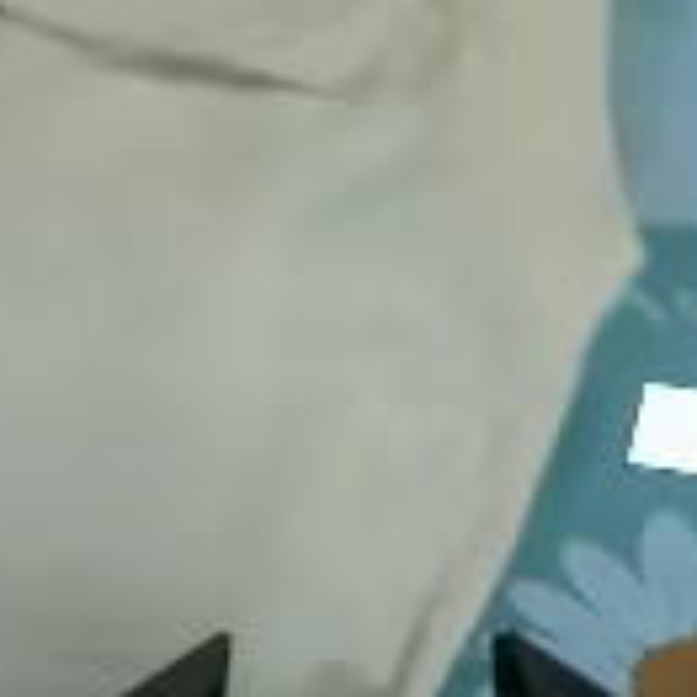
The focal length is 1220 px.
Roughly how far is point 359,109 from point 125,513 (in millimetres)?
140

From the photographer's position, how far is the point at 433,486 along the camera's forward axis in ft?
1.042

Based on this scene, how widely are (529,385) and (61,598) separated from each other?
159 mm

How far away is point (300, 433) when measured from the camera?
0.315 m

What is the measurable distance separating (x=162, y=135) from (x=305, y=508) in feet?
0.363

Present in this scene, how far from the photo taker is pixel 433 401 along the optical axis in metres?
0.302

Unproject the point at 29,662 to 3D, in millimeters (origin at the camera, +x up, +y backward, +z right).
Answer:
(-98, -375, -100)

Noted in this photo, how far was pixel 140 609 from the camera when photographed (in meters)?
0.358

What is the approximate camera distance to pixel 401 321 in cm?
29.1

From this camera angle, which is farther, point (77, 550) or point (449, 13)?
point (77, 550)

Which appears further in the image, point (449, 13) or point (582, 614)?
point (582, 614)

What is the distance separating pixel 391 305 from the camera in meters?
0.289

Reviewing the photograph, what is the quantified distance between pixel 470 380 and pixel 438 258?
0.035 metres

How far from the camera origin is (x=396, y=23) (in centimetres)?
25.0

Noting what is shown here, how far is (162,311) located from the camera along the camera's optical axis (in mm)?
300

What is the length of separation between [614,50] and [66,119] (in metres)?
0.119

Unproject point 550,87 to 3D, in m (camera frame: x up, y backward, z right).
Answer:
(0.053, -0.253, 0.041)

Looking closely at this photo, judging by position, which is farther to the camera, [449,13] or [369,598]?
[369,598]

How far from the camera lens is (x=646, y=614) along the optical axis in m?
0.337

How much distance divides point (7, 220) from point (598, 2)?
14.4 cm

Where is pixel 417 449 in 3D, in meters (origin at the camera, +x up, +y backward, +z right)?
(-0.026, -0.311, 0.018)
